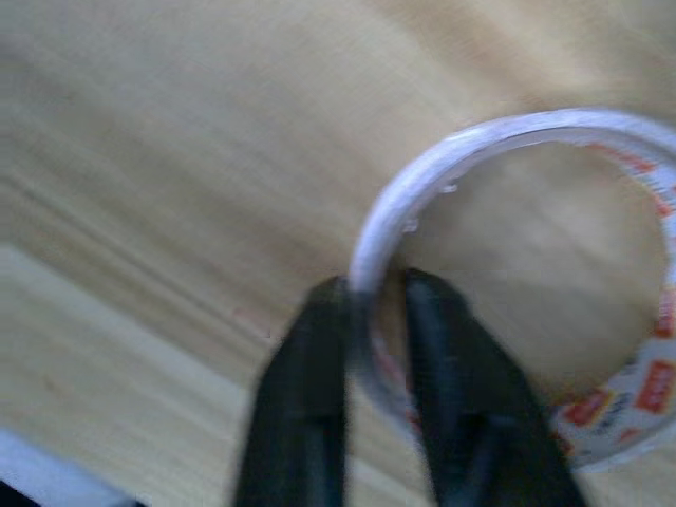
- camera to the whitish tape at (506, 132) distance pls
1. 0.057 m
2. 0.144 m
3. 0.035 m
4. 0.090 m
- 4.
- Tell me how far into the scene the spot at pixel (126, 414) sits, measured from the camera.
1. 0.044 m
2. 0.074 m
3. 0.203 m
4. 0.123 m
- 4.
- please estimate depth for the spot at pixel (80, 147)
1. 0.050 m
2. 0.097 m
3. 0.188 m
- 2.
